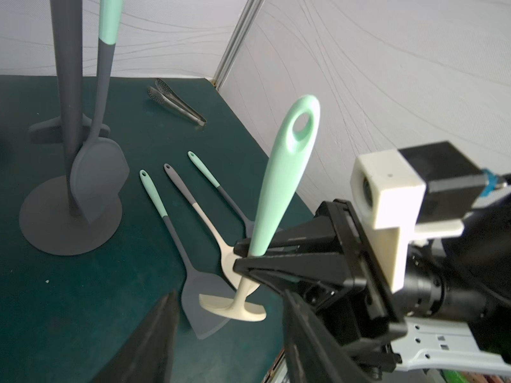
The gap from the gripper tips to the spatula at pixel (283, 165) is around 66 mm.
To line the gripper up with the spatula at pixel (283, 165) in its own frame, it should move 27 mm right and 48 mm up.
